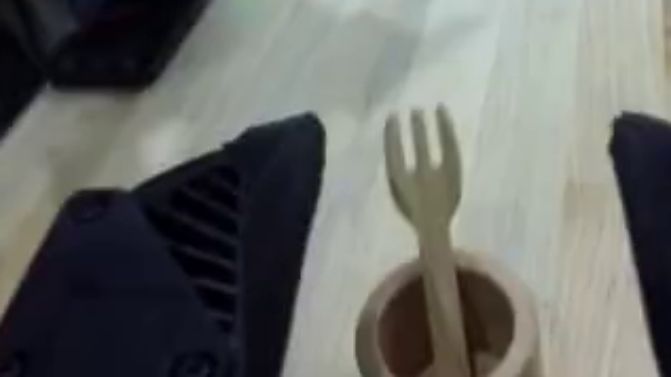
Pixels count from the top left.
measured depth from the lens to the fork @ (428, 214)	25.3 cm
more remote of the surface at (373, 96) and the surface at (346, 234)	the surface at (373, 96)
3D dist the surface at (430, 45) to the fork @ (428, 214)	20.4 cm
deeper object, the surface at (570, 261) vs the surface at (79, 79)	the surface at (79, 79)
